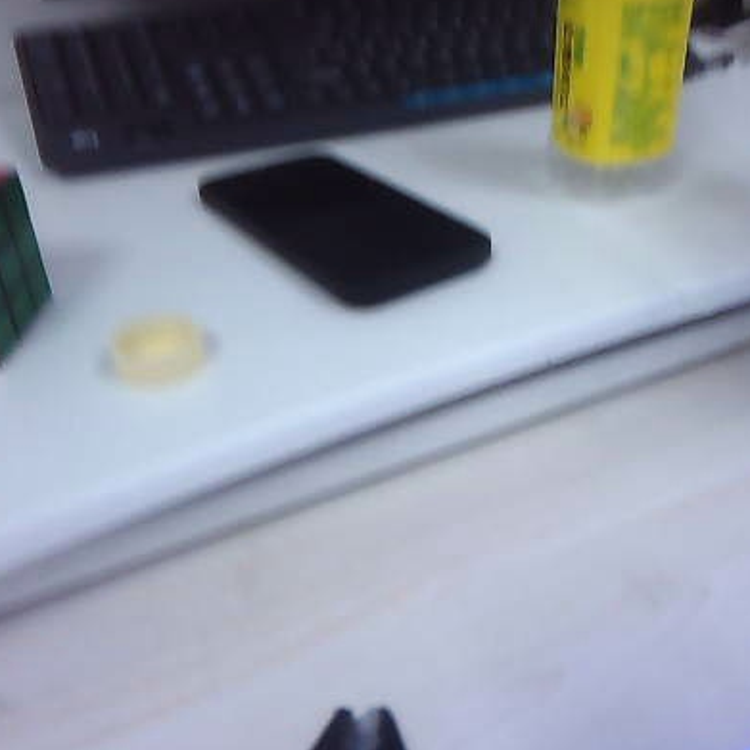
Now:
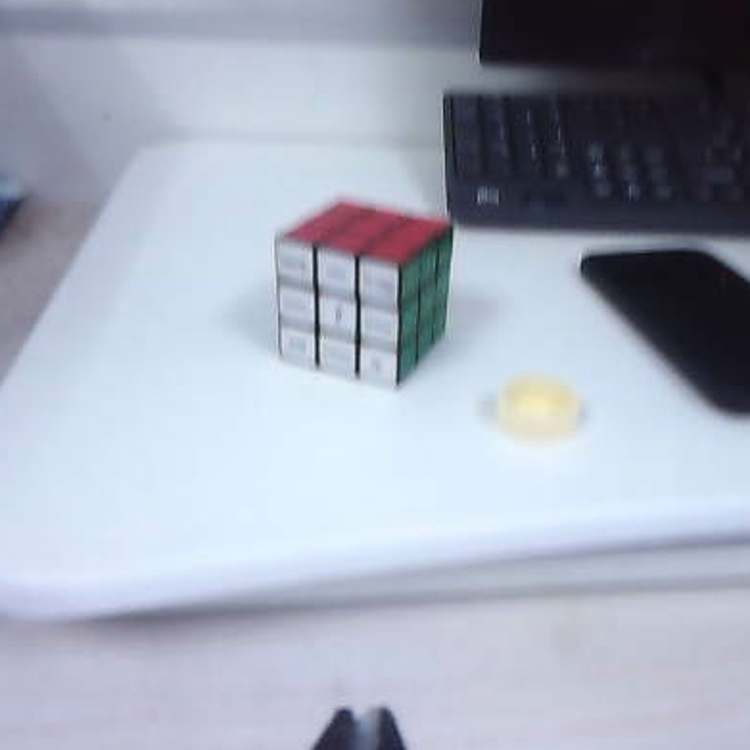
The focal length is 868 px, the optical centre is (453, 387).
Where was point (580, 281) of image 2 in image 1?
[200, 209]
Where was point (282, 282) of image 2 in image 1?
out of view
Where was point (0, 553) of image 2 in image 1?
out of view
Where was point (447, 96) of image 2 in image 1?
[19, 38]
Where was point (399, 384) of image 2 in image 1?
[0, 363]
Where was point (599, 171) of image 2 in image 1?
[203, 92]
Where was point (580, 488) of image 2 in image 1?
[215, 418]
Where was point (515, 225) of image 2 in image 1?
[123, 164]
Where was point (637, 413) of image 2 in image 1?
[270, 329]
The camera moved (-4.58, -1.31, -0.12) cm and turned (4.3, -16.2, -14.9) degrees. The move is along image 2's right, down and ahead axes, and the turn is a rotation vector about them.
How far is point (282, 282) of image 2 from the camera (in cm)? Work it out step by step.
Same point in image 1: out of view, so can't triangulate
Estimated depth ≈ 36.7 cm
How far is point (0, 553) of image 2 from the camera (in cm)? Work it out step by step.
Same point in image 1: out of view, so can't triangulate
Estimated depth ≈ 27.5 cm
